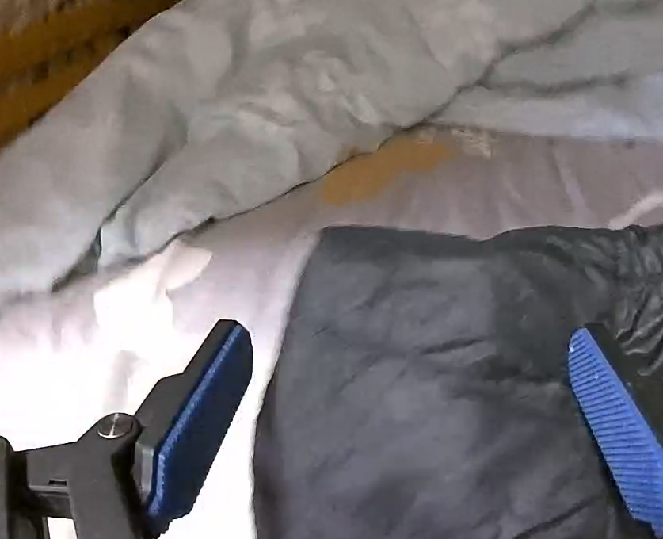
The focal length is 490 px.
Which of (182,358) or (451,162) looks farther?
(451,162)

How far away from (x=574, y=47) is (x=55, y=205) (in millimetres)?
593

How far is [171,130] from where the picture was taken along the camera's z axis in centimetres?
50.7

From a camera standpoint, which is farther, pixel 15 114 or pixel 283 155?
pixel 15 114

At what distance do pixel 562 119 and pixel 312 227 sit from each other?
0.282m

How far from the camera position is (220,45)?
529 millimetres

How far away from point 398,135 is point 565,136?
0.187 metres

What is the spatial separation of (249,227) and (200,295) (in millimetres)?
98

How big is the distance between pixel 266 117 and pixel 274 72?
0.068m

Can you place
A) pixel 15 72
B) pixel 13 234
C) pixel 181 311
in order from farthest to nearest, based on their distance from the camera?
pixel 15 72 > pixel 13 234 > pixel 181 311

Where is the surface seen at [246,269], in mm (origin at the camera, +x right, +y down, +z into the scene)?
(-67, 1, 384)

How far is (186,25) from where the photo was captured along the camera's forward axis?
20.77 inches

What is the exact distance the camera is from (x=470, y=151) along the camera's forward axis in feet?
1.540

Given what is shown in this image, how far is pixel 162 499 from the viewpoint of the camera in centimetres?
6.6

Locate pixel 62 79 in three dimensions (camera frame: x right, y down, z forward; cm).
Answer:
(-54.9, -34.5, 80.7)

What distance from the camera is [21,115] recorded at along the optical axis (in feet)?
2.395

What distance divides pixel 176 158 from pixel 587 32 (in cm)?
49.0

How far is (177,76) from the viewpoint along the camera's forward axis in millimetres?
516

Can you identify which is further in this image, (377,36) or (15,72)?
(15,72)

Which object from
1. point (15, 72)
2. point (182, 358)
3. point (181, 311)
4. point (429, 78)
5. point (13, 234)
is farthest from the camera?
point (15, 72)

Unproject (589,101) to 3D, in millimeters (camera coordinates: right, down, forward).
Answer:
(270, -172, 438)

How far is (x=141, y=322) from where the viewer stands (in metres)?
0.354

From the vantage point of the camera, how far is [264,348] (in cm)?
30.5
